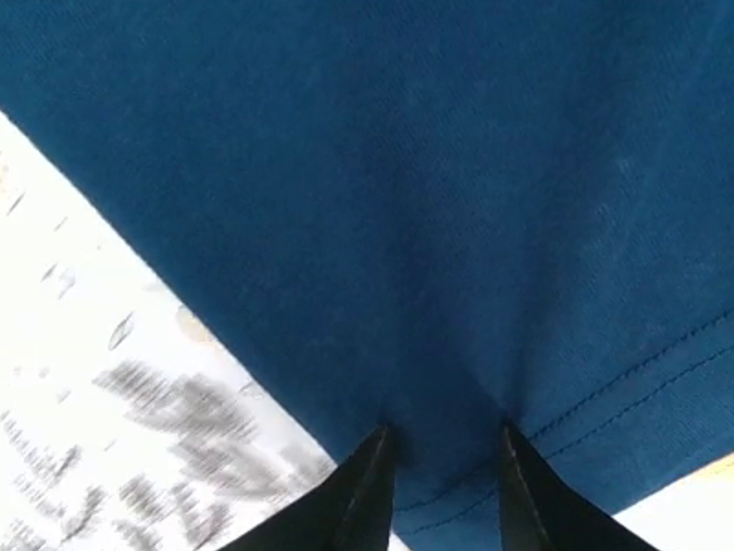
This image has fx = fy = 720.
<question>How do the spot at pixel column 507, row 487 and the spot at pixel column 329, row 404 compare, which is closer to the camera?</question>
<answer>Pretty sure it's the spot at pixel column 507, row 487.</answer>
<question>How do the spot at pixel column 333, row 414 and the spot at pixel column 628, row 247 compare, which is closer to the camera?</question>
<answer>Pretty sure it's the spot at pixel column 628, row 247.</answer>
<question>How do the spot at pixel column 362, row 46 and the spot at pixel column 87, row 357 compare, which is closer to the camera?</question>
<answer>Pretty sure it's the spot at pixel column 362, row 46.</answer>
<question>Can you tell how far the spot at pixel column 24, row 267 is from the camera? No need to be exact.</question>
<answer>The spot at pixel column 24, row 267 sits about 0.14 m away.</answer>
